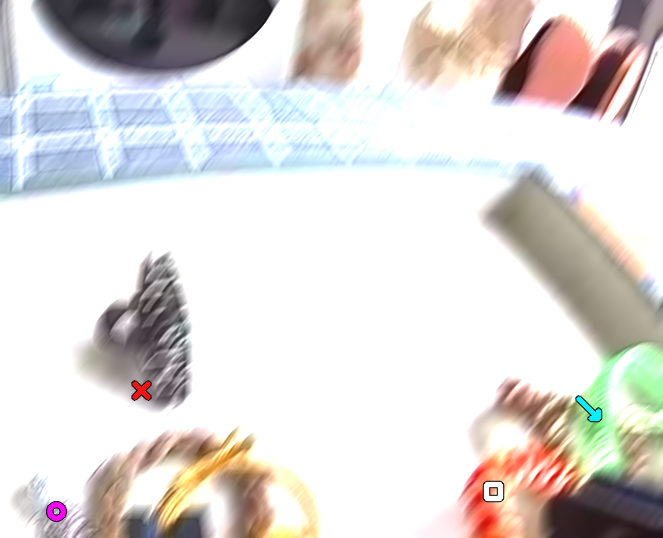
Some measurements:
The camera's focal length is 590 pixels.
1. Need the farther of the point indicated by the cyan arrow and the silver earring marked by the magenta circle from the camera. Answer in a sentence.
I'd go with the point indicated by the cyan arrow.
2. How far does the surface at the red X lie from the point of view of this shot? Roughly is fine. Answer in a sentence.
It's 17cm away.
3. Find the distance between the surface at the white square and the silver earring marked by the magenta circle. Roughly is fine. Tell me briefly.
About 11cm apart.
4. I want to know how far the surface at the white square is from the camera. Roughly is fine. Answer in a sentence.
It's about 14cm away.
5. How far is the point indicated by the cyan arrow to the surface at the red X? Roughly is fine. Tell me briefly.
Around 15cm.
